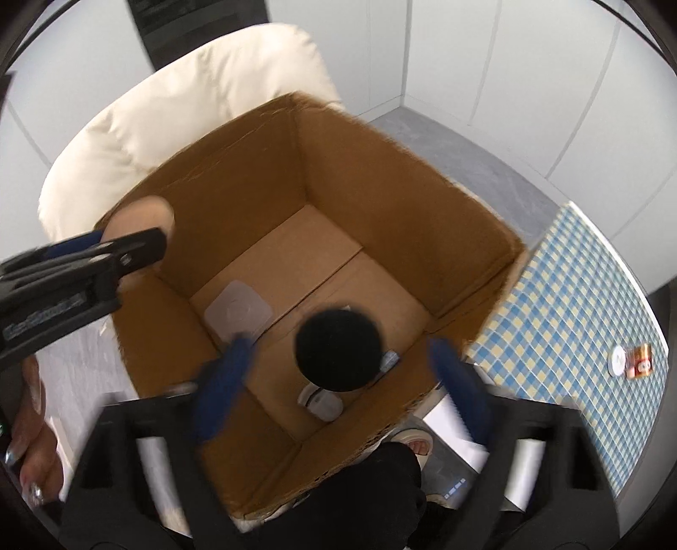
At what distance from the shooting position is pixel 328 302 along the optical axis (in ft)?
1.209

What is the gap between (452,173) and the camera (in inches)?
40.16

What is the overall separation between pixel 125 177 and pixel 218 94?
18.3 centimetres

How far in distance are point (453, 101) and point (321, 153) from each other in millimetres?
1158

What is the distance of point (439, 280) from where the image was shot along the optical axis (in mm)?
287

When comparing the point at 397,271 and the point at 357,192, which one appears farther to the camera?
the point at 397,271

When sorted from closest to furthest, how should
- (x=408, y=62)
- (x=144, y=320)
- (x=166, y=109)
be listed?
(x=144, y=320), (x=166, y=109), (x=408, y=62)

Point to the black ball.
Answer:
(337, 349)

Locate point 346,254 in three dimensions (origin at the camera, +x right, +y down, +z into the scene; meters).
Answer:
(0.010, -0.020, 0.394)

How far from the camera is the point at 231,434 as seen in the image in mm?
182

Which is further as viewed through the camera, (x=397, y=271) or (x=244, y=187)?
(x=397, y=271)

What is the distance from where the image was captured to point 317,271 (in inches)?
15.18

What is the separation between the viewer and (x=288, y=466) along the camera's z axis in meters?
0.197

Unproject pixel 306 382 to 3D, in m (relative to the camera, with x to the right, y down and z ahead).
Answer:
(-0.045, 0.151, 0.321)

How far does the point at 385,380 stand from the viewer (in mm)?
270

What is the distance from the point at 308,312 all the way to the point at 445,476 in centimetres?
70.7

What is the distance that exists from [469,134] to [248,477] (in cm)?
147.7

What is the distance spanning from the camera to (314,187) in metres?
0.381
